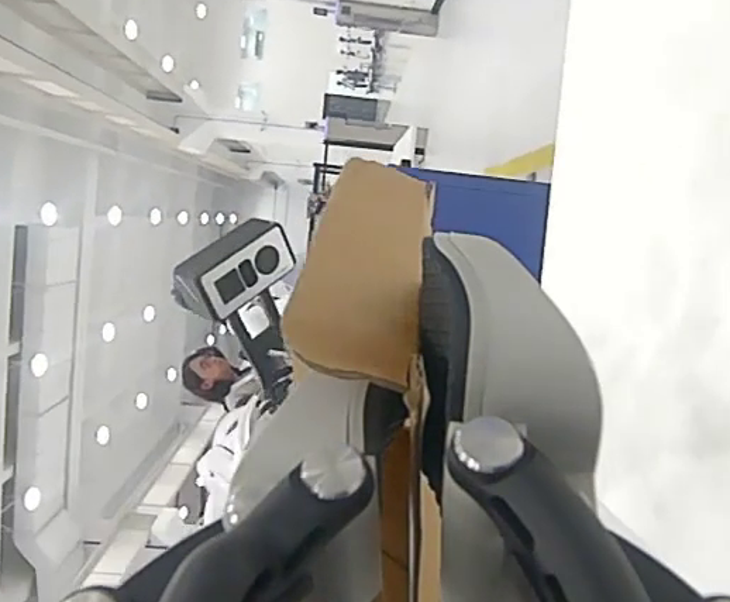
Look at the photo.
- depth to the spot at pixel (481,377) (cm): 10.3
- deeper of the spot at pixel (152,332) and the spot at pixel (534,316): spot at pixel (152,332)
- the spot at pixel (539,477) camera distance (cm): 8.5
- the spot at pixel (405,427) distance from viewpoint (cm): 11.5
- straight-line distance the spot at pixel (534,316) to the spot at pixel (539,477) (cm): 3.2
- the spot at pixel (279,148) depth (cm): 655.0
